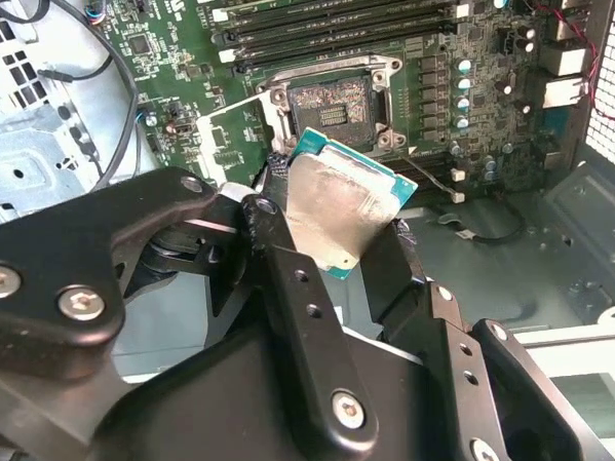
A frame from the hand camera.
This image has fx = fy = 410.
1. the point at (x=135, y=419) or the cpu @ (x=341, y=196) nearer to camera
The point at (x=135, y=419).
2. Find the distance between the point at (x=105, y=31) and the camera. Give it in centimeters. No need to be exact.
27 centimeters.
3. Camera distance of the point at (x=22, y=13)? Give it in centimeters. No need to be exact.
28 centimeters.
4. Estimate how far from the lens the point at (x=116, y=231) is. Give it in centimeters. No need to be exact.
8 centimeters.
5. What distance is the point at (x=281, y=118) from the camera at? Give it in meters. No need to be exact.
0.29 meters.
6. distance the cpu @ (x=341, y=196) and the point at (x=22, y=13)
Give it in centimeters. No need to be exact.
28 centimeters.
